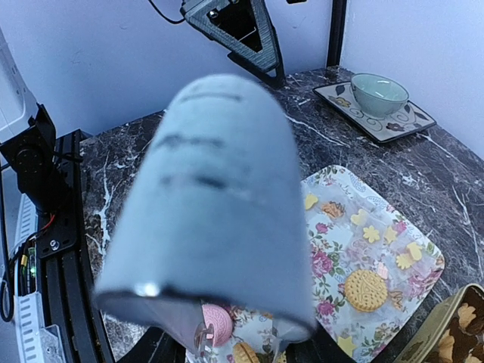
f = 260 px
Suppose I mirror this picture across its vertical axis. Would the golden cookie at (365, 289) then appear on the right or left?
left
To back off from the golden cookie, should the gripper head left or right in the camera's view?
left
If this photo were cropped to just its right half, would most of the gold tin at (424, 343) survive the crop?
yes
